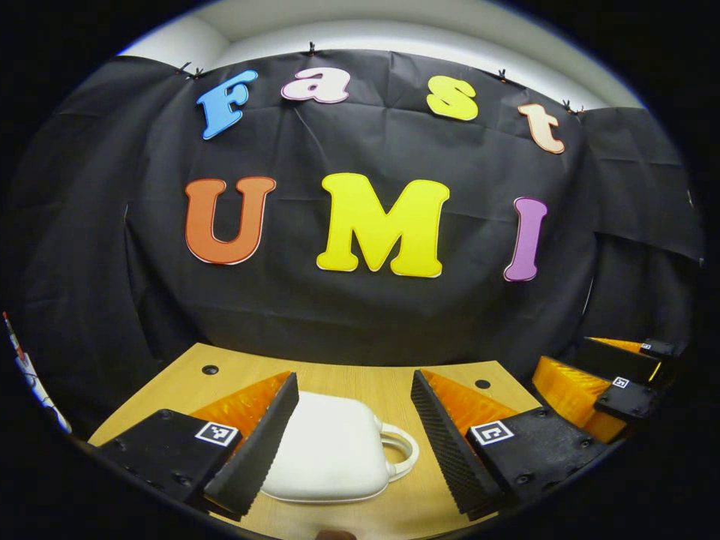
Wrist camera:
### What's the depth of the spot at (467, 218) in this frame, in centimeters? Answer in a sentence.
The spot at (467, 218) sits about 59.1 cm away.

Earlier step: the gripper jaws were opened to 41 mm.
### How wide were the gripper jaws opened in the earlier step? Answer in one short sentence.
The gripper jaws were opened to 41 mm.

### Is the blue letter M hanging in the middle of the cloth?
The M is yellow, not blue.

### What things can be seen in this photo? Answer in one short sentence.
There are colourful letters on a dark cloth, a wooden table, a pale object with a looped handle, gripper jaws with printed markers, and another orange-and-black device at the right.

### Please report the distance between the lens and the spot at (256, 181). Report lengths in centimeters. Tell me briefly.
57.2 cm or so.

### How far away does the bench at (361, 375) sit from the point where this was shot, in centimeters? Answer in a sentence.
The depth is 63.1 cm.

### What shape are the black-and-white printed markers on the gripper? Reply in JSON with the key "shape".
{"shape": "square"}

